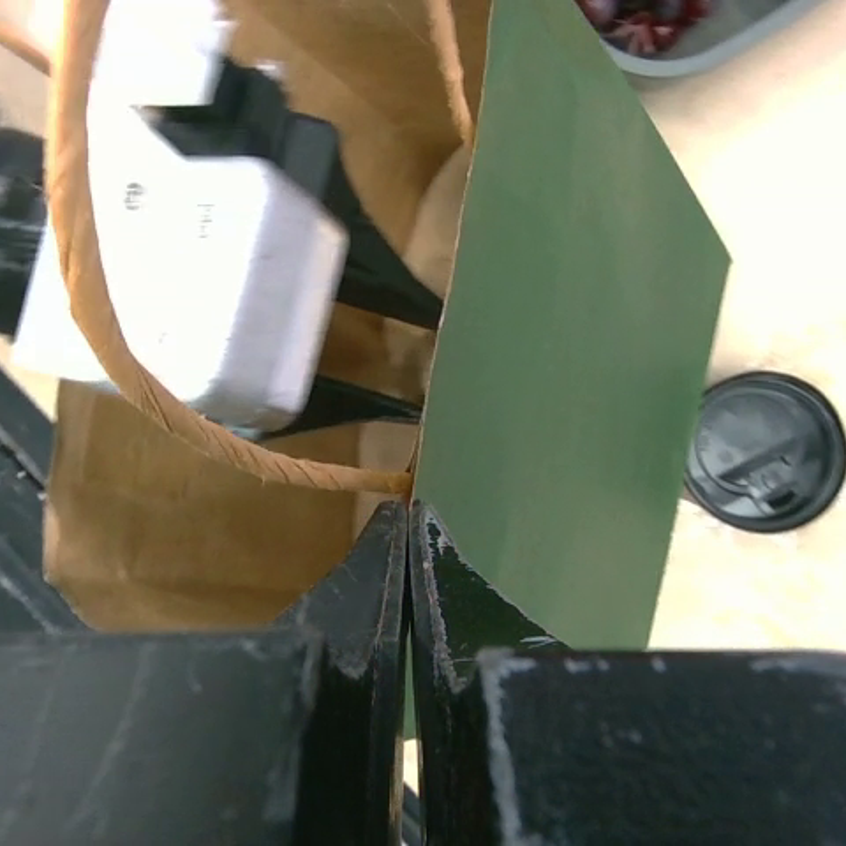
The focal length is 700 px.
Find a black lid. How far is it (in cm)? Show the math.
Location: (767, 457)
Endpoints: (749, 529), (790, 376)
Size in the image = √((790 - 749)² + (529 - 376)²) = 158 px
Physical size ≈ 9.3 cm
Distance from the camera = focal length · physical size / size in the image = 700 · 9.3 / 158 = 41.2 cm
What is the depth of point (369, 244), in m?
0.22
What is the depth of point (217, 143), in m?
0.11
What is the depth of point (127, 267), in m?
0.11
